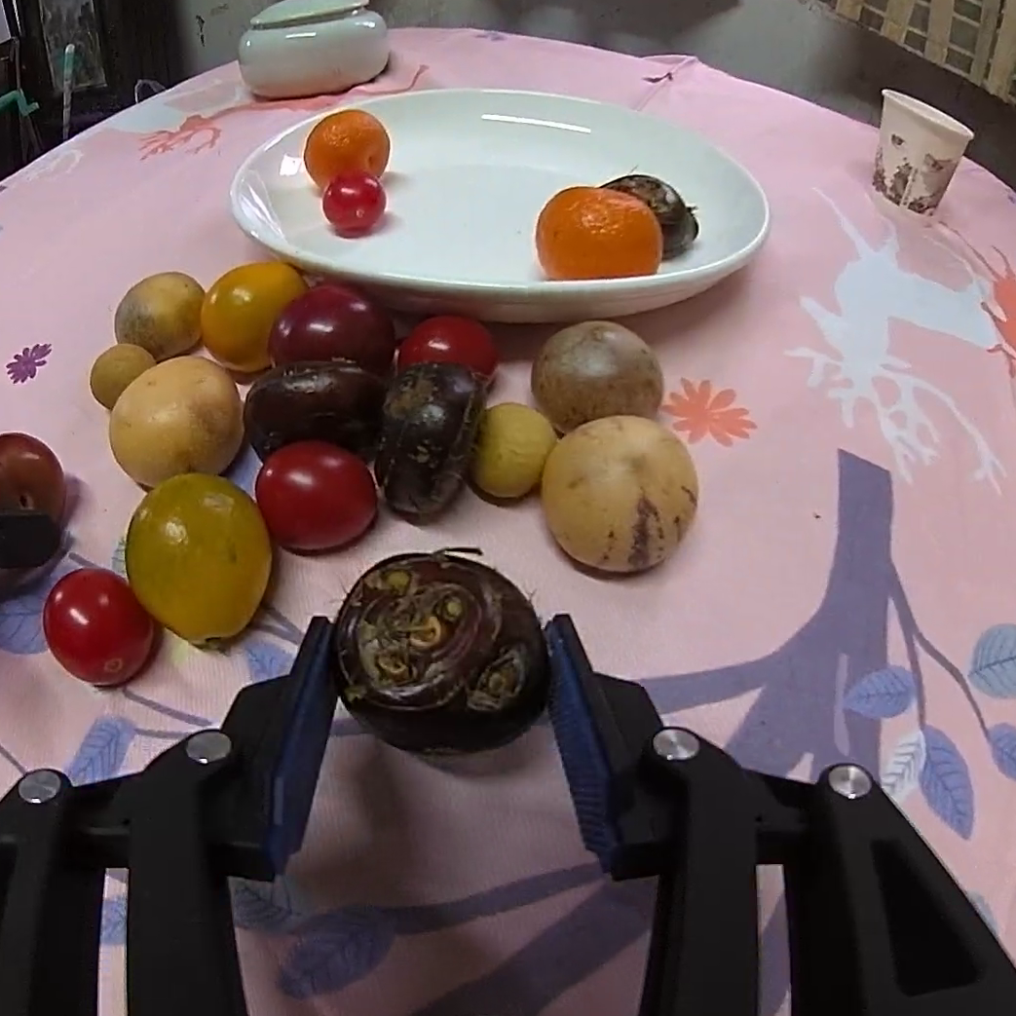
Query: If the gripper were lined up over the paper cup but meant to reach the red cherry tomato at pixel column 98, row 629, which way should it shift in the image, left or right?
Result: Left.
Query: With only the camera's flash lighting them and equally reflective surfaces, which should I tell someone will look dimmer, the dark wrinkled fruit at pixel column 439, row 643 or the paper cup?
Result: The paper cup.
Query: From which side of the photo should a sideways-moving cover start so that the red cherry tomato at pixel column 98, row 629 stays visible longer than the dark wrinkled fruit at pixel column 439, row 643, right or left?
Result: Right.
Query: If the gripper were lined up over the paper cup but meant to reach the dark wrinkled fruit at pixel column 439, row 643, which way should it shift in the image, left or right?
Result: Left.
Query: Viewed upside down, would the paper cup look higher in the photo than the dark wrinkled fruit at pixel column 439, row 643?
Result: No.
